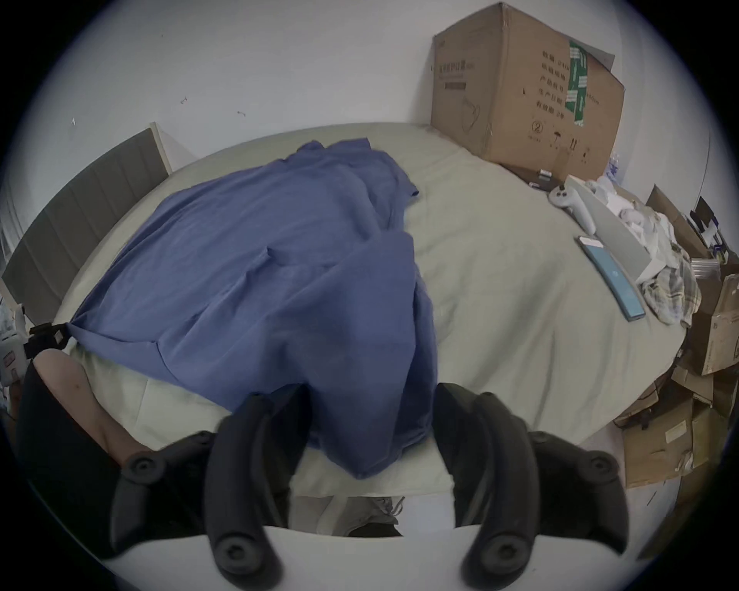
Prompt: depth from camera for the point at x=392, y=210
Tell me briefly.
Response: The camera sees the point at x=392, y=210 at a depth of 10.2 in.

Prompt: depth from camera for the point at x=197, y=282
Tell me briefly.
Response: The camera sees the point at x=197, y=282 at a depth of 8.0 in.

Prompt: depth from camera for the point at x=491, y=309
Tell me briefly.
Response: The camera sees the point at x=491, y=309 at a depth of 6.7 in.

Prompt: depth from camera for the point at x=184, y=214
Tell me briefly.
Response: The camera sees the point at x=184, y=214 at a depth of 12.3 in.

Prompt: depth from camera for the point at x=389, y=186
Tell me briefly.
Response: The camera sees the point at x=389, y=186 at a depth of 11.8 in.

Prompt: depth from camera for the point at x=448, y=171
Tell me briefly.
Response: The camera sees the point at x=448, y=171 at a depth of 14.5 in.

